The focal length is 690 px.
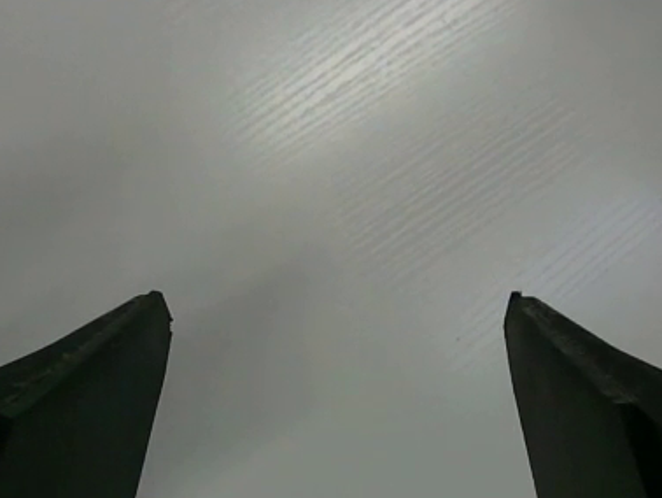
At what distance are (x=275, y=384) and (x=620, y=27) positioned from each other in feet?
0.753

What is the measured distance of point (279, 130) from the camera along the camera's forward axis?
11.39 inches

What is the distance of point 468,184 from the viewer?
1.014 feet

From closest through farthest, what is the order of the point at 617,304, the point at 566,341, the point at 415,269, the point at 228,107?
the point at 566,341 < the point at 228,107 < the point at 415,269 < the point at 617,304

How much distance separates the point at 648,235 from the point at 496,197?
0.279 feet

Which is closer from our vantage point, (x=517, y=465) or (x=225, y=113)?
(x=225, y=113)

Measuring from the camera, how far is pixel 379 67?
294 millimetres

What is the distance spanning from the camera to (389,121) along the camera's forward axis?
298 millimetres

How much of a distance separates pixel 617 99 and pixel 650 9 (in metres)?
0.046

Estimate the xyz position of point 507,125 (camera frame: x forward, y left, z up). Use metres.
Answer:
(0.309, -0.081, 0.057)

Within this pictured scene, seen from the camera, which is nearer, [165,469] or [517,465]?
[165,469]

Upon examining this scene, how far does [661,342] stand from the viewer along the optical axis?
1.117ft

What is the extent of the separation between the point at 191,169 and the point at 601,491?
0.739 feet

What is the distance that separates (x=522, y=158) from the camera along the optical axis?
1.024 ft

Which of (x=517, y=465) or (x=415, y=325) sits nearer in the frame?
(x=415, y=325)

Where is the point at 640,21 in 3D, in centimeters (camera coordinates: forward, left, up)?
(31.5, -14.7, 10.8)

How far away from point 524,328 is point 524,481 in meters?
0.232

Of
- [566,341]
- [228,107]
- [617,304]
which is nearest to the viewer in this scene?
[566,341]

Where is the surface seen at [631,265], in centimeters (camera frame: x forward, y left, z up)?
(33.1, -14.8, -0.8)

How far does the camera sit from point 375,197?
30.1 centimetres

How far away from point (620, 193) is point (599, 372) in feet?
0.836

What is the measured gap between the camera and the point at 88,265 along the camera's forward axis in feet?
0.927

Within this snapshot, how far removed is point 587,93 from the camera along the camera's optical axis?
314 mm
